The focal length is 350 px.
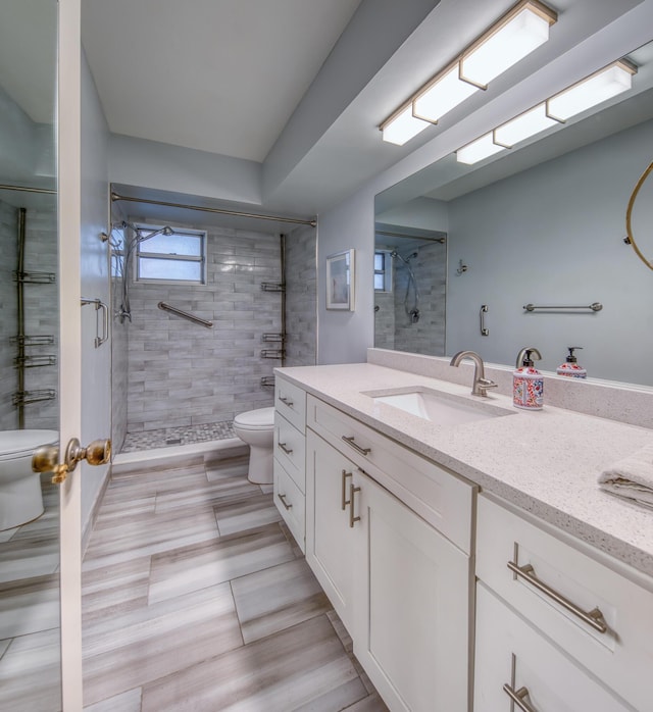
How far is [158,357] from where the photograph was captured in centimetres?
340

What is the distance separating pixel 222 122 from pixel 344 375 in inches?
73.4

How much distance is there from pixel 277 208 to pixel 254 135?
1.94ft

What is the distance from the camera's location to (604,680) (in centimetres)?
47

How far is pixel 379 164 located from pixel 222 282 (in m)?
2.13

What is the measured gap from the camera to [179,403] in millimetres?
3480

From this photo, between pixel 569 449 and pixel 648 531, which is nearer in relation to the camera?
pixel 648 531

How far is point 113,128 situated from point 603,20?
265 centimetres

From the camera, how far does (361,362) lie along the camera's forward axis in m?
2.38

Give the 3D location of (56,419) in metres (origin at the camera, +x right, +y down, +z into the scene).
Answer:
(-0.52, 0.12, 0.67)

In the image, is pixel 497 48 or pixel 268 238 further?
pixel 268 238

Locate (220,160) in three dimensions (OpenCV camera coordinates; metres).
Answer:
(-0.82, -1.51, 2.68)

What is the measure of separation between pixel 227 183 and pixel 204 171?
0.57 feet

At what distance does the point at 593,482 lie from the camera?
0.61 m

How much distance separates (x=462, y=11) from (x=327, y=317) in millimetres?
2025

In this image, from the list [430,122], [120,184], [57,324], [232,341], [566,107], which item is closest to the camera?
[57,324]

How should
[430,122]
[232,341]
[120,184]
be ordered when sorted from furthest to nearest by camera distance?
1. [232,341]
2. [120,184]
3. [430,122]

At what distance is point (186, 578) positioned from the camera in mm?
1528

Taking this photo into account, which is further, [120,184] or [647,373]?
[120,184]

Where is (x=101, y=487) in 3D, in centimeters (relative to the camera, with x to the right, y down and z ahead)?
(-137, 80, 212)

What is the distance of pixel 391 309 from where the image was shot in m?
2.11

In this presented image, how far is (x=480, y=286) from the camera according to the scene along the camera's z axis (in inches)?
60.8

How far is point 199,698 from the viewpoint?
3.48 ft
